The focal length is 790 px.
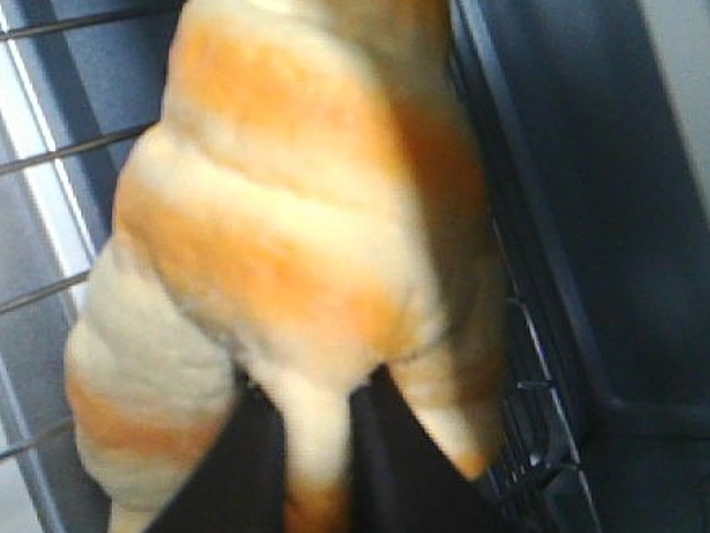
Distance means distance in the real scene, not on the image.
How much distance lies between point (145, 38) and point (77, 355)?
107 mm

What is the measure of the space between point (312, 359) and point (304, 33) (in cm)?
4.5

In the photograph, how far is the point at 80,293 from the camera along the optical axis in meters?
0.18

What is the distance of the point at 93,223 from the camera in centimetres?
18.6

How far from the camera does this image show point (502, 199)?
287mm

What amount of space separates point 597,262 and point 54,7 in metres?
0.20

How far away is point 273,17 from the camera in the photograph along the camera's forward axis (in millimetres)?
111

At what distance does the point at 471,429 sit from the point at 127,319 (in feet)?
0.18

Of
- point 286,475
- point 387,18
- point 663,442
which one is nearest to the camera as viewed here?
point 286,475

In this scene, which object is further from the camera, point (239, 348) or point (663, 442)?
point (663, 442)

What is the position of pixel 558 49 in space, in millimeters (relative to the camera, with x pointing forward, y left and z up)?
(264, -67, 72)

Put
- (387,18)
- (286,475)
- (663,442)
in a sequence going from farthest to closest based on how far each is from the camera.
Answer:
(663,442)
(387,18)
(286,475)

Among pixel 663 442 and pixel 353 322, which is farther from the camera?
pixel 663 442

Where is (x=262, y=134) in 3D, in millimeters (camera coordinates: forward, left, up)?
(108, 13, 18)

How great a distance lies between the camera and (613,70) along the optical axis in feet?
0.84

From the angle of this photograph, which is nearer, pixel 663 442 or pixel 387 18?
pixel 387 18

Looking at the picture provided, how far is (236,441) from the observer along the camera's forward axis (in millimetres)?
91

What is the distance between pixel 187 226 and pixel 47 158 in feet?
0.28

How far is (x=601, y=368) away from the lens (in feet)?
0.98

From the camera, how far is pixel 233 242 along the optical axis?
106 mm

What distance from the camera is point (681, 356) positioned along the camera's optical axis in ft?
0.92

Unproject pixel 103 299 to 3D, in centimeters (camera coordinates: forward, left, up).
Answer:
(12.4, 3.9, -0.5)
